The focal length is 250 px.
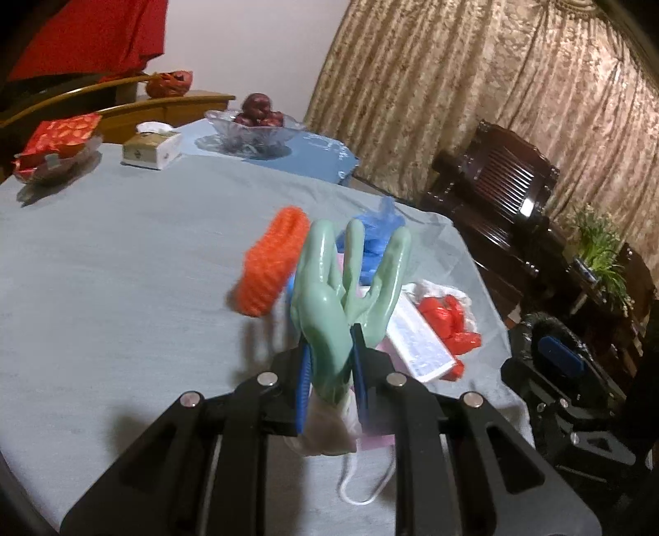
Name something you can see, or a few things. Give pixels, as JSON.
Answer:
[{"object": "green rubber glove", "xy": [337, 284]}]

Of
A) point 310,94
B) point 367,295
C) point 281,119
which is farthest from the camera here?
point 310,94

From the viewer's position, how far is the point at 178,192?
1.108 ft

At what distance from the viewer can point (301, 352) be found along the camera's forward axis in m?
0.096

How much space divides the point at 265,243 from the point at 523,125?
2.061 m

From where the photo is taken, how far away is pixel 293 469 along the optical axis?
0.133 meters

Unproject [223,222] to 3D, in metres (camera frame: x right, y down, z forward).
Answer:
(-0.144, -0.065, 0.312)

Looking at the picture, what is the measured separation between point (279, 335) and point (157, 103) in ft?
4.048

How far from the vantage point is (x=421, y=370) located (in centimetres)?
18.3

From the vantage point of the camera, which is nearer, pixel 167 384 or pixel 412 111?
pixel 167 384

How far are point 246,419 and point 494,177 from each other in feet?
6.294

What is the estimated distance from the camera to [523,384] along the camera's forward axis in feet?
0.333

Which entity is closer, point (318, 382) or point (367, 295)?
point (318, 382)

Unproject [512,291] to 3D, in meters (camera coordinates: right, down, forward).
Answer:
(0.951, 0.110, 1.088)

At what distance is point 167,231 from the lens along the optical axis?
26.7cm

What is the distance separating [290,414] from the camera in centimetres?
6.5

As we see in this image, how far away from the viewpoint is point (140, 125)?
1.163ft

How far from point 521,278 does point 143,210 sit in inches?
58.25
